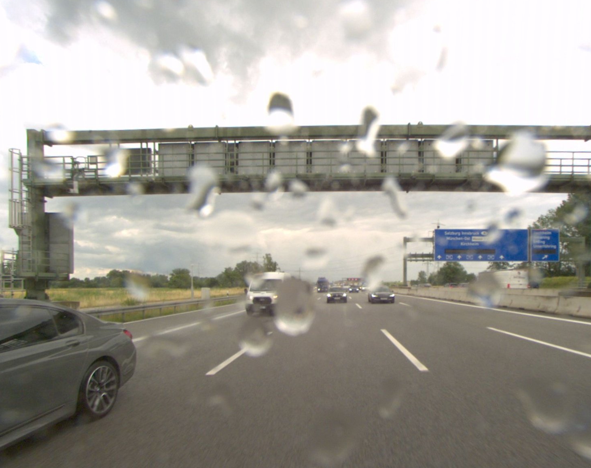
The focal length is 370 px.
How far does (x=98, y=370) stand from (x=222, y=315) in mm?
17977

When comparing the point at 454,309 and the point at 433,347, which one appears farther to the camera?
the point at 454,309

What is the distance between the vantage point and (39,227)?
19.2 m

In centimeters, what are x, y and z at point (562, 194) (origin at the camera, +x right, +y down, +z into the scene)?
(1243, -182, 1636)

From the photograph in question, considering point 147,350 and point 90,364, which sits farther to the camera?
point 147,350

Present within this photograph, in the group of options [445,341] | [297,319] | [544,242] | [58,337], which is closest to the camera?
[58,337]

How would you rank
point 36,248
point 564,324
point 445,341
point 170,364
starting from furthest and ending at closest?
point 36,248
point 564,324
point 445,341
point 170,364

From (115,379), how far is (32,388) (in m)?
1.34

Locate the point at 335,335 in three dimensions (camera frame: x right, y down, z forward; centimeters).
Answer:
(137, 335, 1173)

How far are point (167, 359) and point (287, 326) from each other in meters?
6.62

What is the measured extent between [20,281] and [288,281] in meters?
12.5

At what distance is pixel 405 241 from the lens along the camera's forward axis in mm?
65057

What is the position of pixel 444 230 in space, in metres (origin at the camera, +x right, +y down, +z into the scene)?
(26.41, -0.49, 62.84)

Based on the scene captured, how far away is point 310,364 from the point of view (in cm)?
743

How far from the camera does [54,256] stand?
19.5m

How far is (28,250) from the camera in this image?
18846mm

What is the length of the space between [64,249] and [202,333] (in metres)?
10.1

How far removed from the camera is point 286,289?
68.7ft

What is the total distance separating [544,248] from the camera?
6039 cm

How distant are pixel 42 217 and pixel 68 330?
1807 cm

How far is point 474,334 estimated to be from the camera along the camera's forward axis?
10.8 metres

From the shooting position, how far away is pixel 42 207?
19.5m

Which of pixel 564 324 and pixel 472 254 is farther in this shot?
pixel 472 254
